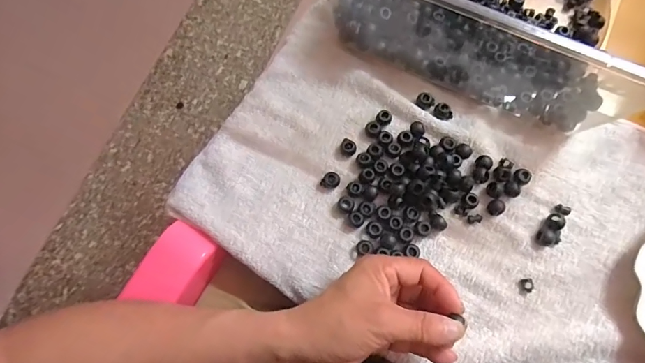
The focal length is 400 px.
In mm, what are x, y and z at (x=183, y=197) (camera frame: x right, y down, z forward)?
(-130, 15, 382)

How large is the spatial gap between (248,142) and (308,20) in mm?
147

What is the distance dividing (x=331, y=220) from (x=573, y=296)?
0.226 metres

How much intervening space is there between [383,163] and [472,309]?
0.502 ft

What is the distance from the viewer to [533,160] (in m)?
0.384

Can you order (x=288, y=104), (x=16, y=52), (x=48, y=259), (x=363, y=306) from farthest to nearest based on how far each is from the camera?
(x=48, y=259)
(x=16, y=52)
(x=288, y=104)
(x=363, y=306)

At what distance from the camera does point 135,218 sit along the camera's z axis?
34.85 inches

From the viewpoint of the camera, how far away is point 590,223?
371mm

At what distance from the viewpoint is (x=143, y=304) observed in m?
0.325

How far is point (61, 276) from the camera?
0.848 m

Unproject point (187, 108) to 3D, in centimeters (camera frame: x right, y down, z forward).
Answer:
(-31.7, -17.1, 95.6)

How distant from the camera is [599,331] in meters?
0.343

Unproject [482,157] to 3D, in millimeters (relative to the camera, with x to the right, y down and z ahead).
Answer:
(152, -23, 378)

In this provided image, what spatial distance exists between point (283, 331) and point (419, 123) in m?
0.228

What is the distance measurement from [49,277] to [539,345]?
89.6 cm

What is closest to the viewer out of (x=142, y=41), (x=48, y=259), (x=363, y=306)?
(x=363, y=306)

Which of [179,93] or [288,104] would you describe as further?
[179,93]

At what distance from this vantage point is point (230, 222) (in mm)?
376

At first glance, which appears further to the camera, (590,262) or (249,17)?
(249,17)

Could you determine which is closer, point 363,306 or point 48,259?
point 363,306

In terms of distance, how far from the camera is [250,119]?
0.404 meters

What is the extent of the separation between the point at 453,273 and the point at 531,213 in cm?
9.6

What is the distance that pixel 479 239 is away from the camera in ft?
1.216
